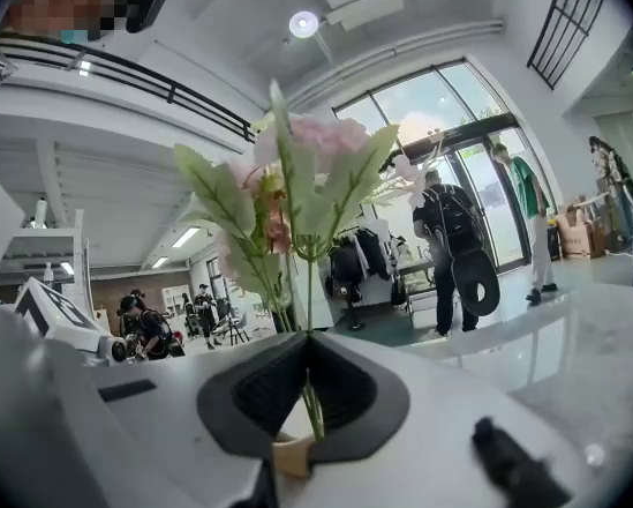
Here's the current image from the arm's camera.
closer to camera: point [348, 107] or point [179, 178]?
Point [179, 178]
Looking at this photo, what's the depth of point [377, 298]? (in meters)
~2.81 m
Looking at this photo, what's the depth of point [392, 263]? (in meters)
~2.59 m
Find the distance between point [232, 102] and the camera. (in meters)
~2.47 m
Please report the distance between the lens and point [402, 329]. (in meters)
~2.10 m
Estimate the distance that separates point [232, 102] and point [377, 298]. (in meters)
~4.52 m
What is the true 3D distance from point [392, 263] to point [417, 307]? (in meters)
~0.74 m
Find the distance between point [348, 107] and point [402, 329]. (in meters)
~4.63 m
